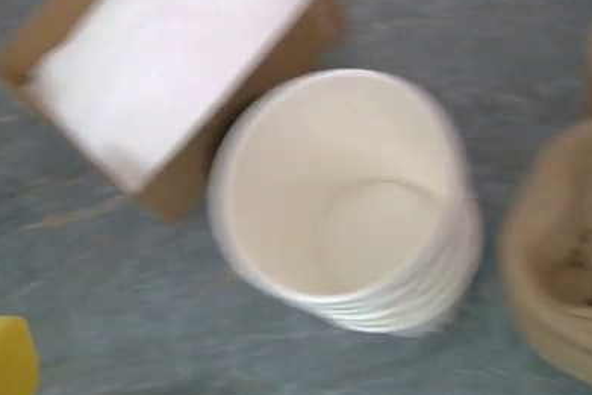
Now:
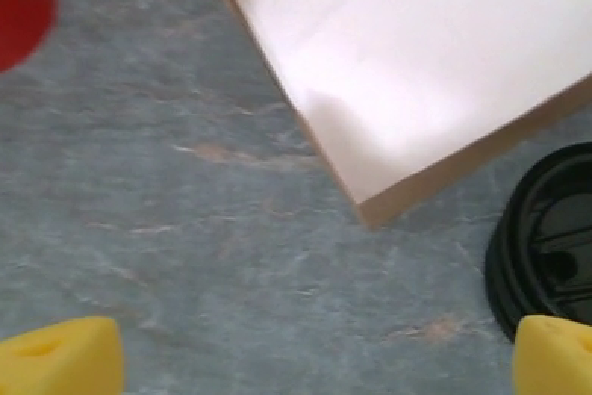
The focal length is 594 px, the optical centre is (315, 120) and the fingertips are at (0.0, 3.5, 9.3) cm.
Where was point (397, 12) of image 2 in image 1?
[151, 70]
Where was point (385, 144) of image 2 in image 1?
[159, 155]
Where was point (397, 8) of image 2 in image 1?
[151, 68]
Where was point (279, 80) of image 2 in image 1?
[79, 146]
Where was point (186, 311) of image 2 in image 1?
[61, 336]
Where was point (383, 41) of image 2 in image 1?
[146, 92]
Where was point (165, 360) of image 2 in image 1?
[51, 379]
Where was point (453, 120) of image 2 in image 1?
[199, 119]
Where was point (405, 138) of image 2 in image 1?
[169, 143]
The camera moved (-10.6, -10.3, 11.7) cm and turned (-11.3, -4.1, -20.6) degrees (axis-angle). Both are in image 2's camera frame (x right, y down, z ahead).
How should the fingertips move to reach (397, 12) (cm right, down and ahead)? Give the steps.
In image 1: (151, 70)
Lens distortion: small
Corrected for the turn = (151, 70) rotated by (11.3, 4.1, 20.6) degrees = (239, -97)
Shift in x = 239 - 397 = -158 px
Pixels from centre = 239 - 315 = -76 px
Depth = (focal length * move right - pixels from centre * move ahead) / shift = (594 * (-10.6) - (-76) * 11.7) / (-158) = (-6296.4 - (-889.2)) / (-158) = -5407.2 / (-158) = 34.2 cm
Right of the camera = (x - centre x) * depth / focal length = (397 - 315) * 34.2 / 594 = 4.7 cm
Down from the camera = (y - centre y) * depth / focal length = (12 - 120) * 34.2 / 594 = -6.2 cm
From the fingertips = (right, down, depth) - fingertips = (4.7, -6.2, 34.2) - (0.0, 3.5, 9.3) = (4.7, -9.7, 24.9) cm
Would the fingertips close on that exact spot? no
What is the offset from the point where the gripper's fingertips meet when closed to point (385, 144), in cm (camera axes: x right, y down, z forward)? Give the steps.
In image 1: (159, 155)
Lens distortion: small
Corrected for the turn = (159, 155) rotated by (11.3, 4.1, 20.6) degrees = (219, -10)
Shift in x = 219 - 385 = -166 px
Pixels from centre = 219 - 315 = -96 px
Depth = (focal length * move right - pixels from centre * move ahead) / shift = (594 * (-10.6) - (-96) * 11.7) / (-166) = (-6296.4 - (-1123.2)) / (-166) = -5173.2 / (-166) = 31.2 cm
Right of the camera = (x - centre x) * depth / focal length = (385 - 315) * 31.2 / 594 = 3.7 cm
Down from the camera = (y - centre y) * depth / focal length = (144 - 120) * 31.2 / 594 = 1.3 cm
From the fingertips = (right, down, depth) - fingertips = (3.7, 1.3, 31.2) - (0.0, 3.5, 9.3) = (3.7, -2.2, 21.9) cm
Would the fingertips close on that exact spot? no
